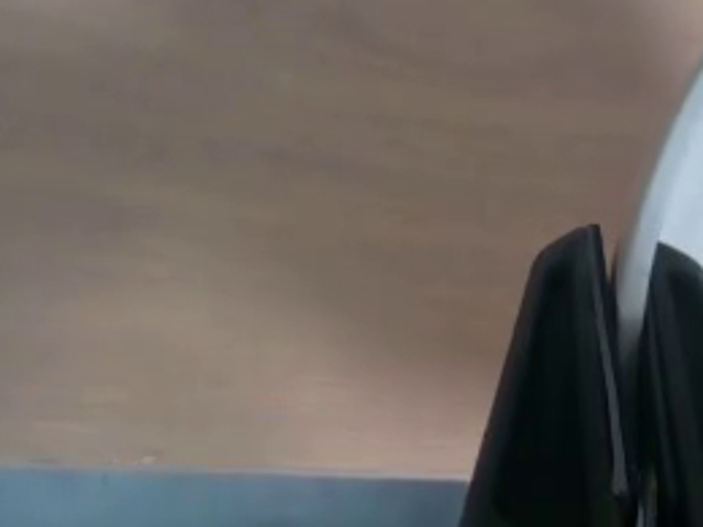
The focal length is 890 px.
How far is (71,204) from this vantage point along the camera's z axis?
0.19 metres

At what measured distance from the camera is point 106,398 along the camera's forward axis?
18.1cm

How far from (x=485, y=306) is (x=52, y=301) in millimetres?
87

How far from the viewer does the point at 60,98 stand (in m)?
0.20

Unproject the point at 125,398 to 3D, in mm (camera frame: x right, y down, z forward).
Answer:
(-42, 26, 181)

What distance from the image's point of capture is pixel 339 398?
18.8cm

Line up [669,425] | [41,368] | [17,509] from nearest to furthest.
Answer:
[669,425] → [41,368] → [17,509]

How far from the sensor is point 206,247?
0.19 metres

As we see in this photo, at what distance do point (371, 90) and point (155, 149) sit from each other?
49 mm

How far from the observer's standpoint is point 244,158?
0.20m

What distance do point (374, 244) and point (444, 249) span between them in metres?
0.02

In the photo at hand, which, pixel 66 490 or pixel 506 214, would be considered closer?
pixel 506 214

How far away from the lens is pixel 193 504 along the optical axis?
930 mm

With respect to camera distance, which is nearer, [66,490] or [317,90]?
[317,90]

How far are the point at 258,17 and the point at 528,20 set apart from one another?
0.220ft

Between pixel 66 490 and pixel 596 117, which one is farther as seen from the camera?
pixel 66 490

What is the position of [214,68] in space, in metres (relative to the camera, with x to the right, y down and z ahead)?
(-0.028, -0.042, 0.205)

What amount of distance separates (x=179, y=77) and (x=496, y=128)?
0.07m

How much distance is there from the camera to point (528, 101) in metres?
0.22

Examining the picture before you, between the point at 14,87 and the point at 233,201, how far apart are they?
47 millimetres

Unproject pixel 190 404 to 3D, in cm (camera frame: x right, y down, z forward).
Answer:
(-3.0, 2.8, 18.3)

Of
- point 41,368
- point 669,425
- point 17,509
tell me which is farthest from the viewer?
point 17,509

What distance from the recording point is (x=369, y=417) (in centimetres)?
18.8
